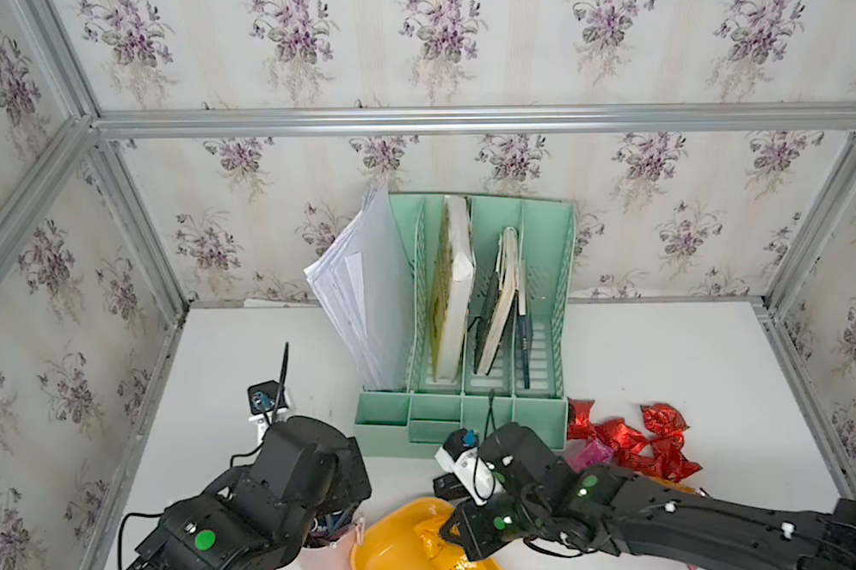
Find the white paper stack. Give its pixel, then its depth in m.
(363, 278), 0.920 m
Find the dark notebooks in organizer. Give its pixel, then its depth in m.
(504, 299), 0.977 m
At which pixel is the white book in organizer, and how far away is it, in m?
(456, 261), 0.909 m
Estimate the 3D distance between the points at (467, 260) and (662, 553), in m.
0.50
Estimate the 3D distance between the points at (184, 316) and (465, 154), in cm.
63.4
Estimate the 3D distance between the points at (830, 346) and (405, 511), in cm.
82.1
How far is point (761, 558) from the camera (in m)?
0.48
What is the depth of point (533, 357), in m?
1.16
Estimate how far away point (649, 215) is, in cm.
114.2
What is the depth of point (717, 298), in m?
1.28
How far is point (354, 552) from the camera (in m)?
0.84
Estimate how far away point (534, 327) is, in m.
1.19
